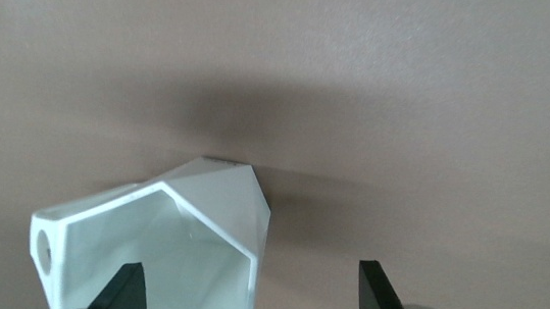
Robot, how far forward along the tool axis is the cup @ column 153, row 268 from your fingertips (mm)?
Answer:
30
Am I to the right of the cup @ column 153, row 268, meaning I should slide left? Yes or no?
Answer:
Yes
